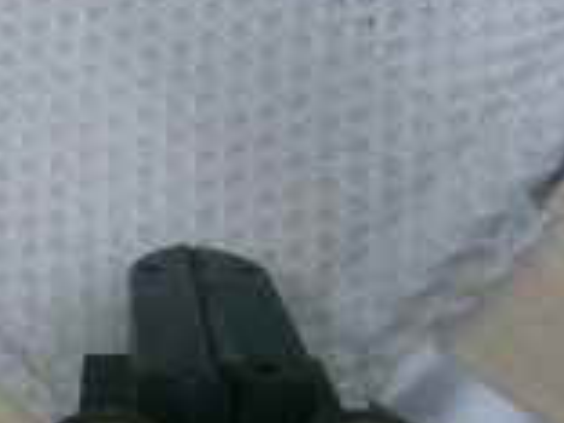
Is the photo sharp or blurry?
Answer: The photo is rather blurry, with soft edges and little fine detail.
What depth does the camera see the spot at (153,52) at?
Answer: 11.5 centimeters
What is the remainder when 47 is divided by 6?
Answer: The remainder is 5.
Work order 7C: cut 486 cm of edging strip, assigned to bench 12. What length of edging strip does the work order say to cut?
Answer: The work order says to cut 486 cm of edging strip.
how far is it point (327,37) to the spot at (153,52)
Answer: 2.5 centimeters
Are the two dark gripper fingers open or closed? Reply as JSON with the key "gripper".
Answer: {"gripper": "closed"}
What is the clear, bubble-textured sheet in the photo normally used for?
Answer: Protecting items during packing or shipping
